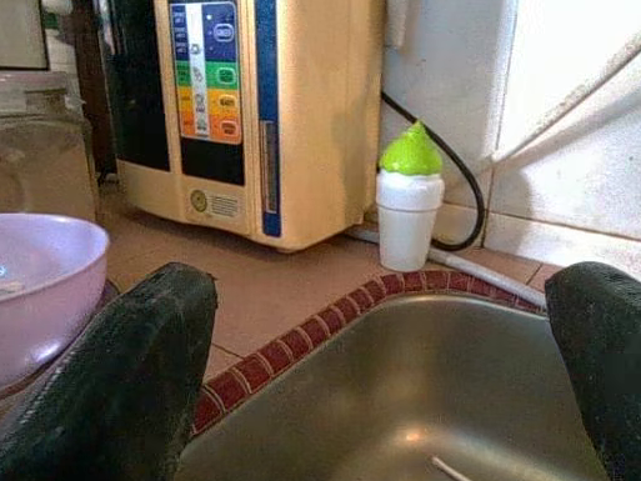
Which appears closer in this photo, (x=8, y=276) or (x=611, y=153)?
(x=8, y=276)

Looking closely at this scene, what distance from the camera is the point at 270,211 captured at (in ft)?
1.287

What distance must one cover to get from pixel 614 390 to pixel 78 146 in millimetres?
432

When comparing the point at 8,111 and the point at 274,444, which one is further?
the point at 8,111

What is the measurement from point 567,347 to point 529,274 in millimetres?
347

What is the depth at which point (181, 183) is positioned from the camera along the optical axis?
1.439 ft

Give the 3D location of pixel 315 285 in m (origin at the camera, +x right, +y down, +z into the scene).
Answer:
(-0.004, 0.034, 0.385)

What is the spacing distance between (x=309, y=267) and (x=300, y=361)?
11.3 centimetres

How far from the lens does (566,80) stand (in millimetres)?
395

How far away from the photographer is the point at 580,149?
1.317ft

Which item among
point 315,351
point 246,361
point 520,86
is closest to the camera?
point 246,361

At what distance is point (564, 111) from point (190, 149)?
295mm

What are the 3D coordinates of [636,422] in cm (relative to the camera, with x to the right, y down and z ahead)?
(4.7, 2.7, 7.2)

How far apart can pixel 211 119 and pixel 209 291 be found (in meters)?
0.326

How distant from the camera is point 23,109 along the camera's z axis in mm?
373

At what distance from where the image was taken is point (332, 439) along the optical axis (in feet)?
1.181

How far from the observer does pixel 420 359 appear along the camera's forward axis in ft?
1.305

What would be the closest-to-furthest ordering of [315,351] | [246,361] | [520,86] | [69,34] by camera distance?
[246,361] < [315,351] < [520,86] < [69,34]

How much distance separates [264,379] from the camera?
11.33 inches

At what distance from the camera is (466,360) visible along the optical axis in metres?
0.394

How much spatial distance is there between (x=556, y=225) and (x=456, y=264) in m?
0.099

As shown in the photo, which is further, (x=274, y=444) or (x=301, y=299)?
(x=301, y=299)

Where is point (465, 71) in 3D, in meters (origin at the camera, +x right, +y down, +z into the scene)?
(0.128, -0.149, 0.440)
